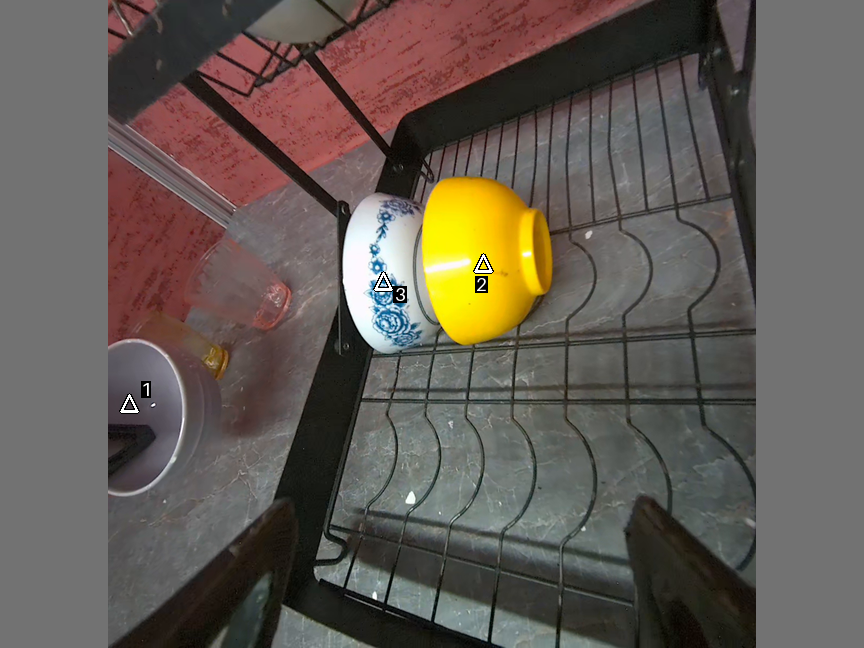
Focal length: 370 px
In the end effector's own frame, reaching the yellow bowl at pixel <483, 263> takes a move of 1.8 centimetres to the right, 1.8 centimetres up and 13.8 centimetres forward.
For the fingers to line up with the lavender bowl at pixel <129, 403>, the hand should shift 30.4 centimetres to the left.
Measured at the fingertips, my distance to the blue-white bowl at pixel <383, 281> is 16.7 centimetres.
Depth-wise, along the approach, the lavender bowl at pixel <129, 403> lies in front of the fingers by 21.3 centimetres.
